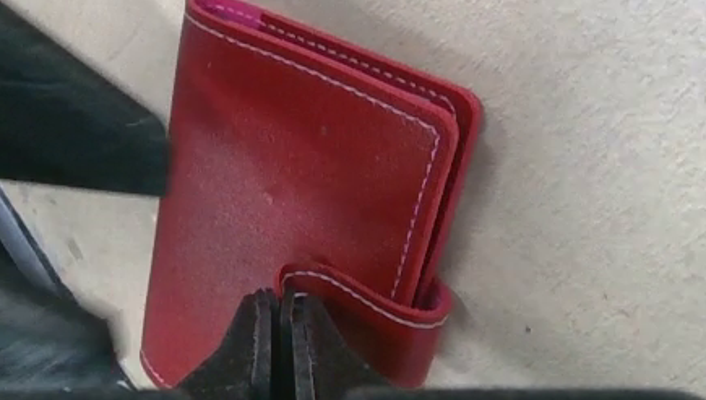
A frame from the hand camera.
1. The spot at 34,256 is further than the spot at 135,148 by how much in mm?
139
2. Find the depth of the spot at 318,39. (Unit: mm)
152
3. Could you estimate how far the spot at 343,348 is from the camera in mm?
103
